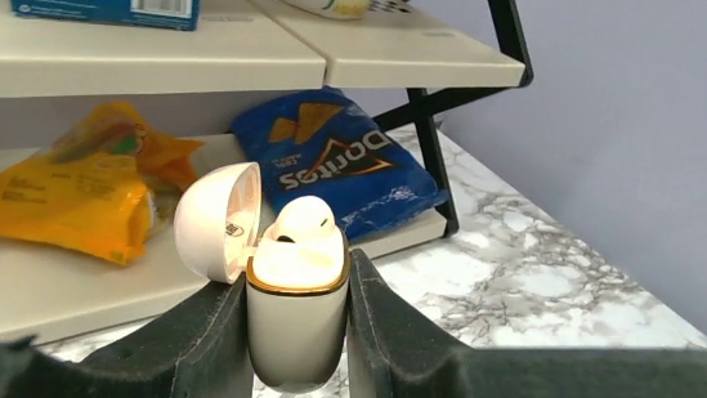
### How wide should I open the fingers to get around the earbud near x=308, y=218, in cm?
Roughly 1.5 cm.

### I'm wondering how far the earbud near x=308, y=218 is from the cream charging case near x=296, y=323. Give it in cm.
Roughly 3.4 cm.

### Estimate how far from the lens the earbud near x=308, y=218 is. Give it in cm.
Roughly 13.0 cm.

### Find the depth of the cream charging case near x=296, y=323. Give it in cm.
Roughly 10.2 cm.

